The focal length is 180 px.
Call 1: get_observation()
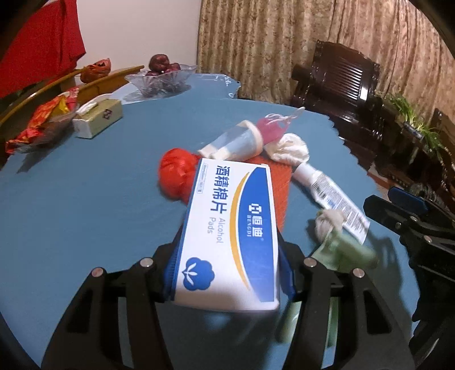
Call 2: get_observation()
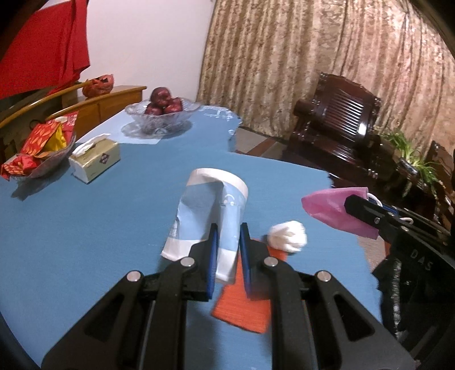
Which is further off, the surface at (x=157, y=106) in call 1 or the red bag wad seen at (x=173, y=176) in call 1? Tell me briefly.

The farther one is the surface at (x=157, y=106) in call 1.

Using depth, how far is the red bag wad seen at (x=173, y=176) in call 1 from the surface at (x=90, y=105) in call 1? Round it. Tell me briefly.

It's about 34 cm.

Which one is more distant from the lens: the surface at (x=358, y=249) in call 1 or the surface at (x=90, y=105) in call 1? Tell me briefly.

I'd go with the surface at (x=90, y=105) in call 1.

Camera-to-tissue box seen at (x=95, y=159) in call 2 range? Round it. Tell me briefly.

Looks like 30 cm.

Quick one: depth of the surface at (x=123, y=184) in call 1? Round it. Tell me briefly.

Looks like 21 cm.

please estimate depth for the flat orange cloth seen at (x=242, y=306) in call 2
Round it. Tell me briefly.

About 17 cm from the camera.

